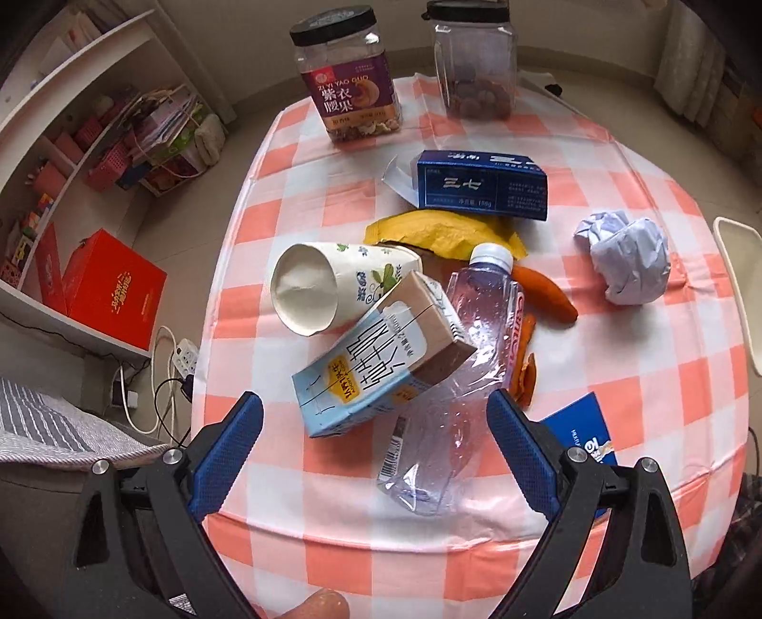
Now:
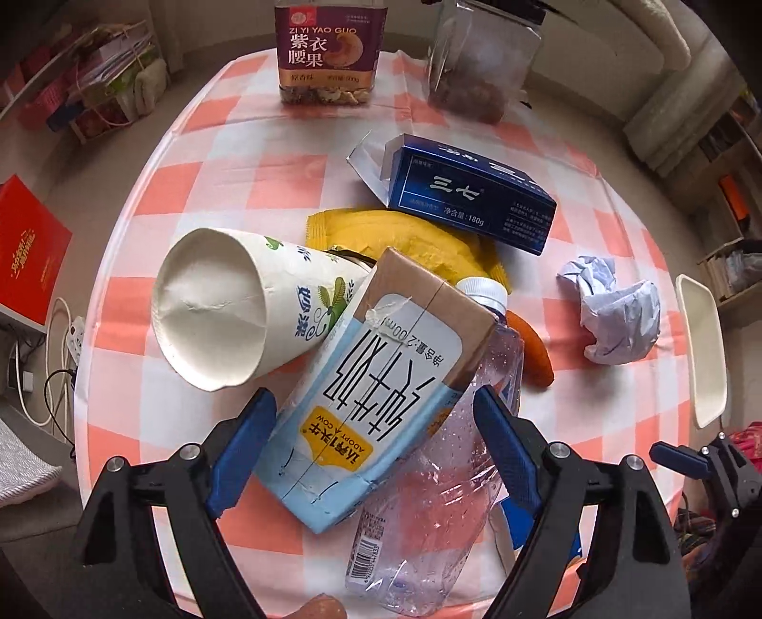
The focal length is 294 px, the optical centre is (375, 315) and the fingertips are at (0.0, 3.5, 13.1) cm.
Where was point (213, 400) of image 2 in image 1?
[308, 344]
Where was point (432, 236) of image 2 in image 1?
[454, 222]
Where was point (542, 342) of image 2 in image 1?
[562, 291]
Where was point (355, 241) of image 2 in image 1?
[395, 234]
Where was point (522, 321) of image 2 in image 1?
[541, 276]
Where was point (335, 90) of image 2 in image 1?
[371, 124]
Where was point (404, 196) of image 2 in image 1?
[427, 197]
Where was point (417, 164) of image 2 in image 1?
[430, 173]
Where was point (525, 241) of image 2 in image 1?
[528, 211]
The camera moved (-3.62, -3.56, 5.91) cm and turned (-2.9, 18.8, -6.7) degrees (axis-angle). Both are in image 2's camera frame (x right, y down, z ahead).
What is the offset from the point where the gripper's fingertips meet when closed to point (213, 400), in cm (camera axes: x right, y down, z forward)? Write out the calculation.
Same point in image 1: (308, 344)
Lens distortion: too large to triangulate
Depth by eye ≈ 14.8 cm
Right of the camera ≈ -9.4 cm
Down from the camera ≈ 5.0 cm
From the fingertips = (right, down, depth) − fingertips = (-9.4, 5.0, 14.8) − (0.0, 3.5, 13.1) = (-9.4, 1.5, 1.7) cm
Between the fingers? no
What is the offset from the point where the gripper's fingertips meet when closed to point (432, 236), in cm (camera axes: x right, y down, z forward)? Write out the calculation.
Same point in image 1: (454, 222)
Lens distortion: too large to triangulate
Depth by eye ≈ 16.6 cm
Right of the camera ≈ 3.4 cm
Down from the camera ≈ -4.6 cm
From the fingertips = (right, down, depth) − fingertips = (3.4, -4.6, 16.6) − (0.0, 3.5, 13.1) = (3.4, -8.1, 3.5) cm
Between the fingers? no
